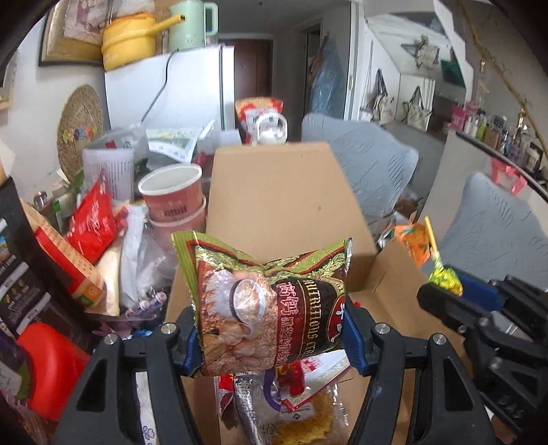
### Which is the closer of the two, the surface at (117, 110) or the surface at (331, 103)?
the surface at (117, 110)

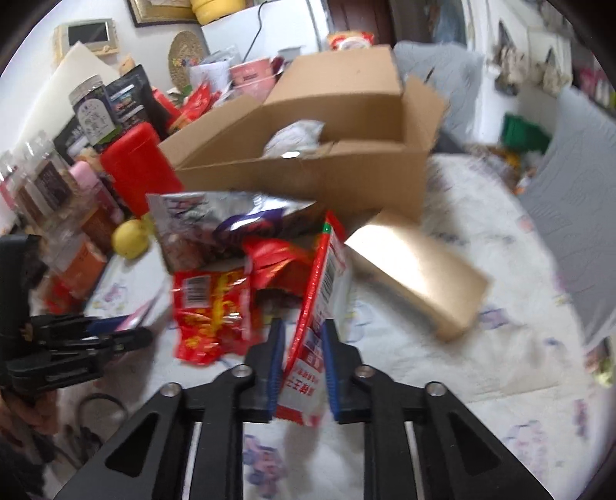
### Which is the closer of the two, the surface at (322, 435) or the surface at (152, 329)?
the surface at (322, 435)

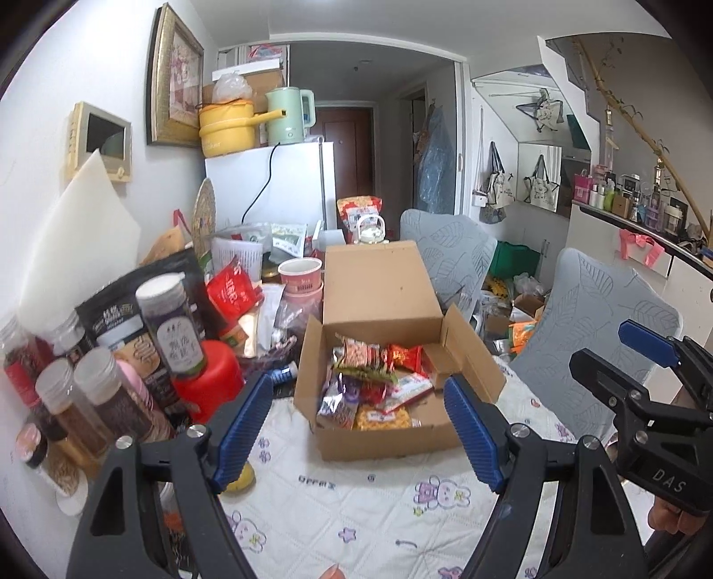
### Which is the closer of the two, the surface at (416, 388) or the surface at (186, 249)?
the surface at (186, 249)

